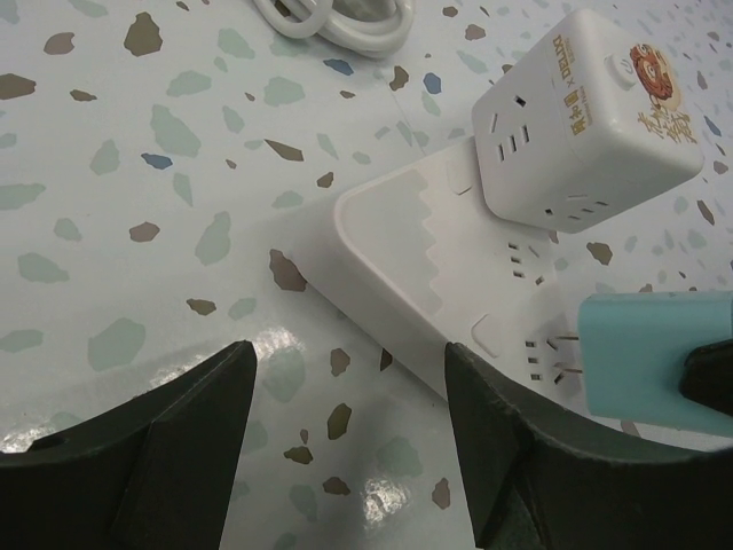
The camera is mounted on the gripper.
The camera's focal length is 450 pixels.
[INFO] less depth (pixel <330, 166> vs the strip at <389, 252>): The strip at <389, 252>.
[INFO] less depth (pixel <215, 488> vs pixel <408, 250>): Pixel <215, 488>.
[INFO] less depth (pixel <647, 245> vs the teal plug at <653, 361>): The teal plug at <653, 361>.
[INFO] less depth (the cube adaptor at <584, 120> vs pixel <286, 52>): The cube adaptor at <584, 120>.
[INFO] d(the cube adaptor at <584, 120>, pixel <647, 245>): 183 millimeters.
